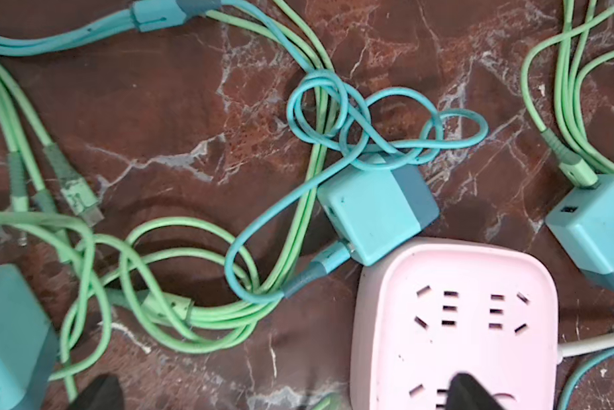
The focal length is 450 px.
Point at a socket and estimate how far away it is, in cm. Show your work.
Position in the image: (458, 304)
Edges: (352, 348), (556, 366)
Span in the image = √((556 - 352)² + (366 - 348)²) = 205 px
Actual span ≈ 10.3 cm
Distance from the camera = focal length · actual span / span in the image = 450 · 10.3 / 205 = 22.6 cm
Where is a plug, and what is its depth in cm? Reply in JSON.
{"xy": [603, 226], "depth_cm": 23.5}
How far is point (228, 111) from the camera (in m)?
0.226
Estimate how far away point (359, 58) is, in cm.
24.2
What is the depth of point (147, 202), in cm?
21.6
